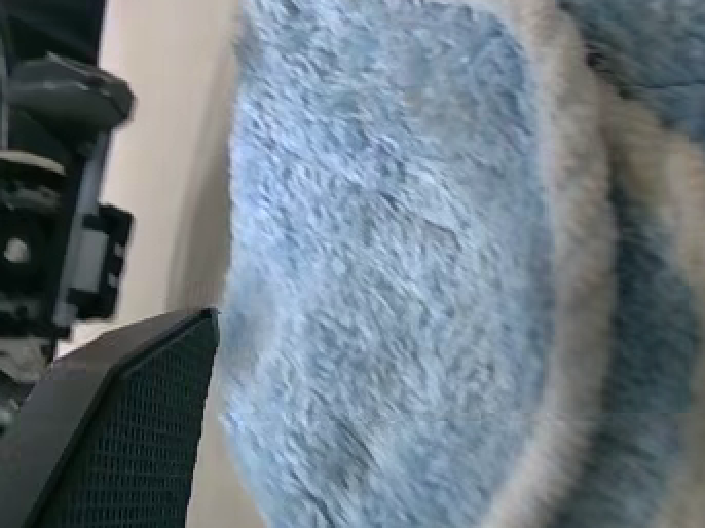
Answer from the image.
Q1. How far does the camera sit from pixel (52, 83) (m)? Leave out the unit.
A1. 0.241

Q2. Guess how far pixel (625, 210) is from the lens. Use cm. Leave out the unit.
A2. 8.3

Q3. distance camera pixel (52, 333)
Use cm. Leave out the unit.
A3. 25.6

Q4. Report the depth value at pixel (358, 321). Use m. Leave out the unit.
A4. 0.125

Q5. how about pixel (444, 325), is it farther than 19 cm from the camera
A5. No.

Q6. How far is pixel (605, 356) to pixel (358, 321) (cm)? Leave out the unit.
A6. 5.0

